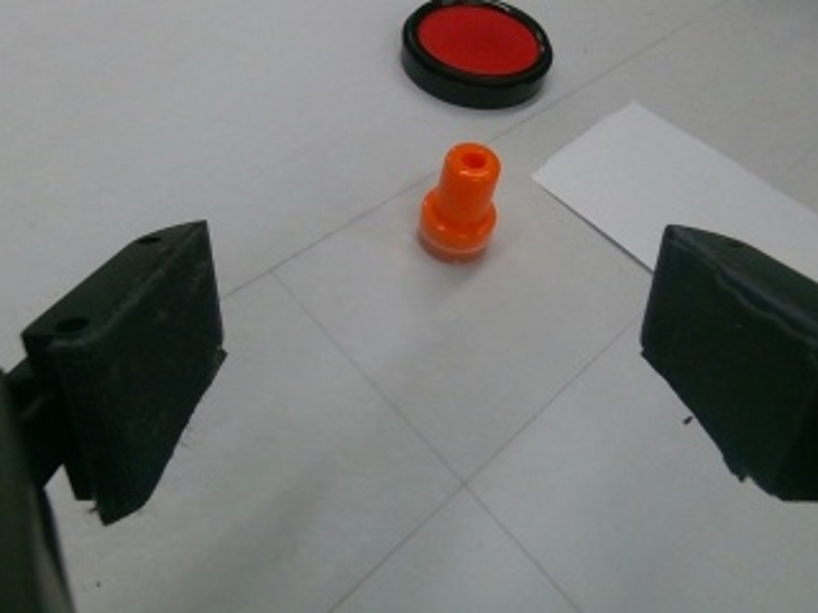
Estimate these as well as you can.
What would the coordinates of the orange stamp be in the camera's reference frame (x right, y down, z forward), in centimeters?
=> (2.1, -3.2, 17.5)
